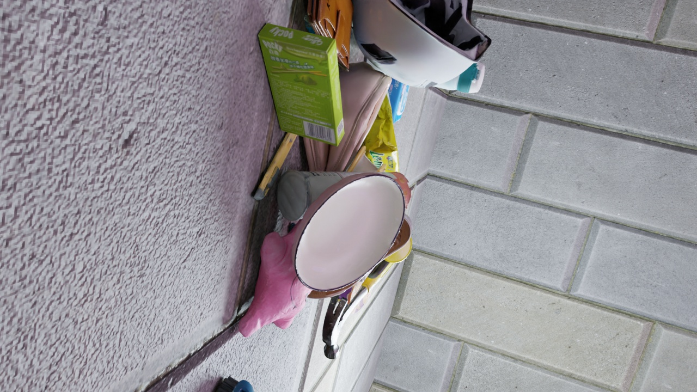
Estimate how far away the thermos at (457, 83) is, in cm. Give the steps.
Opposite edges: (367, 63), (485, 66)
Real span across the view ~ 22.6 cm
Span in pixels = sqrt((485 - 367)**2 + (66 - 63)**2) = 118 px
Focal length ~ 500 px
Distance = focal length * real span / span in pixels = 500 * 22.6 / 118 = 95.8 cm
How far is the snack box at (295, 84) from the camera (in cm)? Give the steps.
Opposite edges: (264, 24), (336, 145)
Real span across the view ~ 16.7 cm
Span in pixels = sqrt((336 - 264)**2 + (145 - 24)**2) = 141 px
Distance = focal length * real span / span in pixels = 500 * 16.7 / 141 = 59.2 cm
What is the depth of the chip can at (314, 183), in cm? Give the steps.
Opposite edges: (277, 198), (406, 178)
Real span across the view ~ 19.8 cm
Span in pixels = sqrt((406 - 277)**2 + (198 - 178)**2) = 131 px
Distance = focal length * real span / span in pixels = 500 * 19.8 / 131 = 75.6 cm
